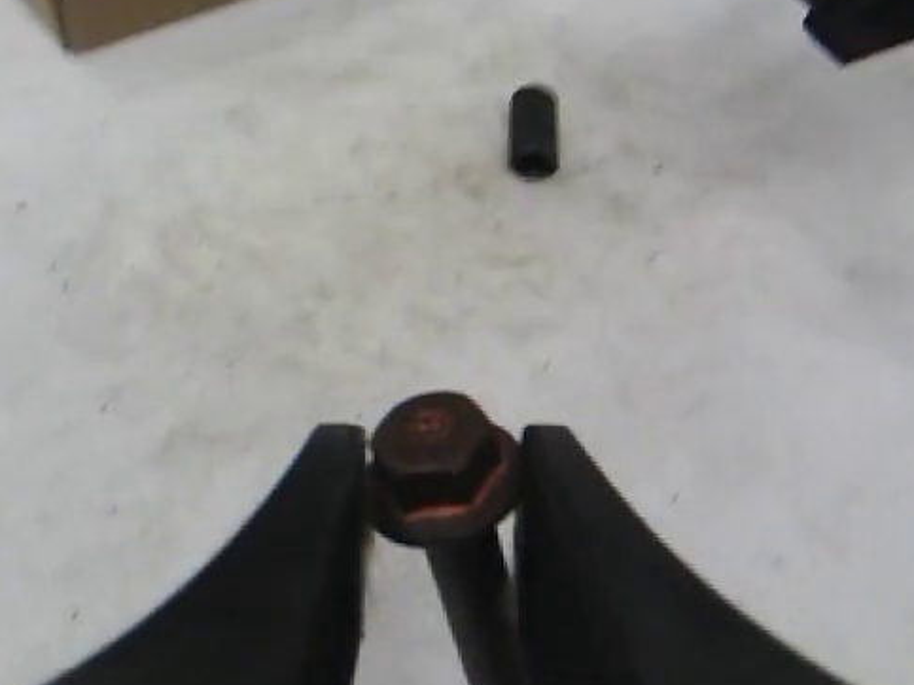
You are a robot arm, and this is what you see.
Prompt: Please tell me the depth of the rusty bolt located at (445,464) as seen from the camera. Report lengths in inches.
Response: 4 inches, roughly.

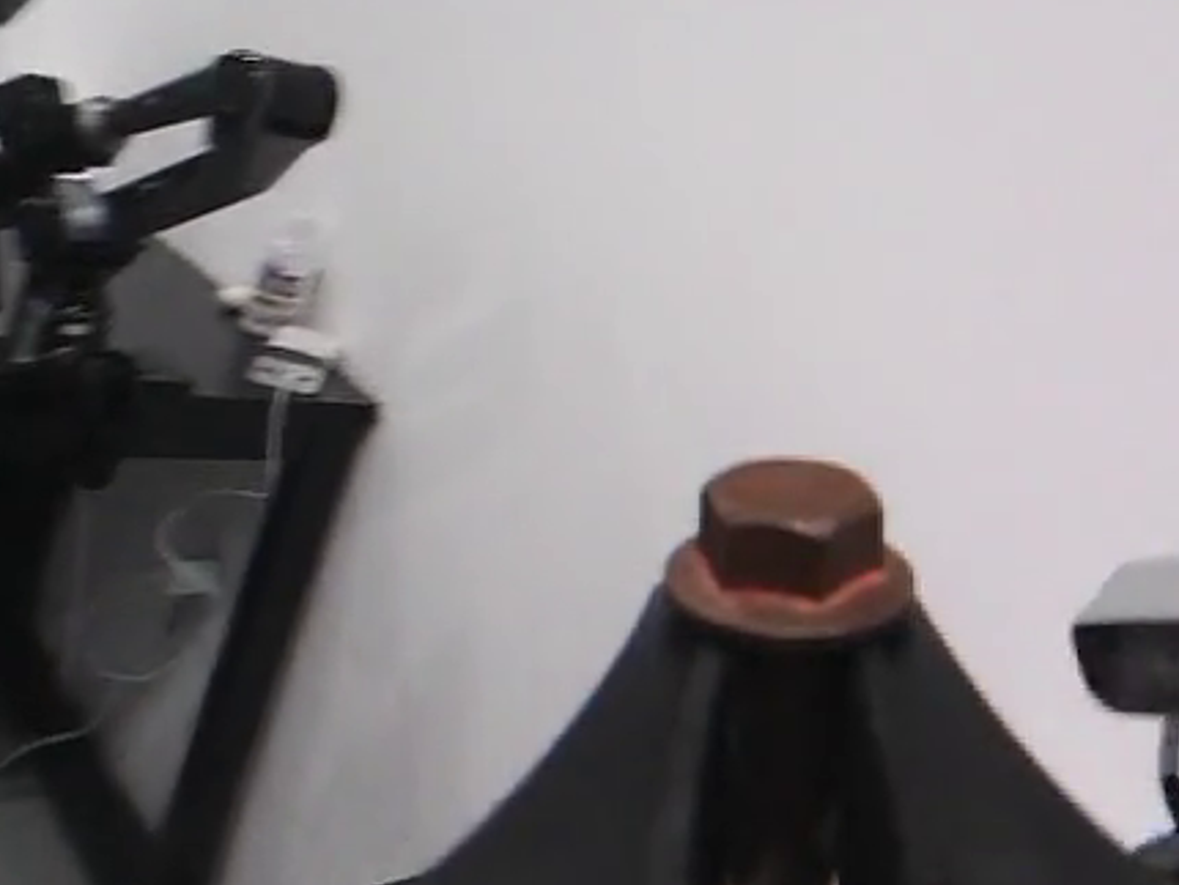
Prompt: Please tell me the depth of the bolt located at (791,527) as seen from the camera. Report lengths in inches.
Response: 4 inches, roughly.

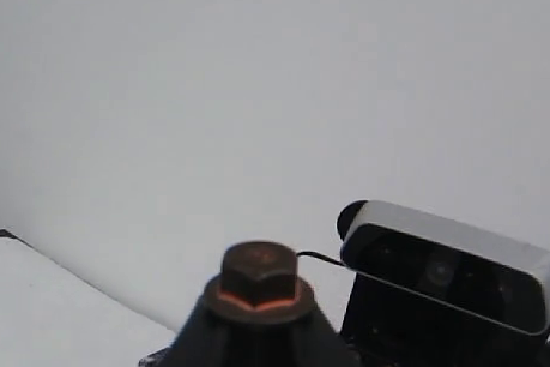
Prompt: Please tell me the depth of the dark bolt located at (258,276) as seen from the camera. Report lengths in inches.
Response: 4 inches, roughly.

